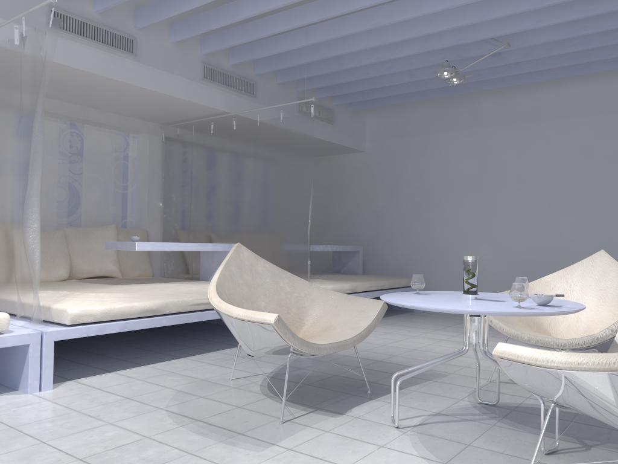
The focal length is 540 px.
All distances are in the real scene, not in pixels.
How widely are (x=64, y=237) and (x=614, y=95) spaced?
5468 millimetres

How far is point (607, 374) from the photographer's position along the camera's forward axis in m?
1.35

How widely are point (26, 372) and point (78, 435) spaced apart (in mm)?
754

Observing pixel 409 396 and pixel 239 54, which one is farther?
pixel 239 54

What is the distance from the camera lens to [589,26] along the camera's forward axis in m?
4.20

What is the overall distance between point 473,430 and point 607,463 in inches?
19.4

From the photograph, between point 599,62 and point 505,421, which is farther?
point 599,62

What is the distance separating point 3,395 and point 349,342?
1688mm

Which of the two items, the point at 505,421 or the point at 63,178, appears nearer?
the point at 505,421

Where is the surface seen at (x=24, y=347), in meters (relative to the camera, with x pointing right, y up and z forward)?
(-1.41, -0.57, 2.65)

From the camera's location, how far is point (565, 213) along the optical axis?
564 centimetres

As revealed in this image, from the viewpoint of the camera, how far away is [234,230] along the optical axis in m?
5.00

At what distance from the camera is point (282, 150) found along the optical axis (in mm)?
4632

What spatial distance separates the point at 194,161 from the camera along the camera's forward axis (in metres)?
5.32

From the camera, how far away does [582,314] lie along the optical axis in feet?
10.1

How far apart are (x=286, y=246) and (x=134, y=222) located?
1980 millimetres

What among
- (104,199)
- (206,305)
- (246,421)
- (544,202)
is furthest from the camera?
(544,202)

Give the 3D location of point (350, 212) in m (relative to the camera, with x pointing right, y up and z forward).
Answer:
(0.56, 0.26, 7.25)

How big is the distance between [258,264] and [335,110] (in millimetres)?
3995

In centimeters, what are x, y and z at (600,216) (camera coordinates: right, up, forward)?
(296, 16, 545)

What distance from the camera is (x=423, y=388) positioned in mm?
2852

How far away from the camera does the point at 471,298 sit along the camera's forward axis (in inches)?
90.3

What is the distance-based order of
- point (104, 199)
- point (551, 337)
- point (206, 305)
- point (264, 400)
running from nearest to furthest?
point (264, 400) → point (551, 337) → point (206, 305) → point (104, 199)
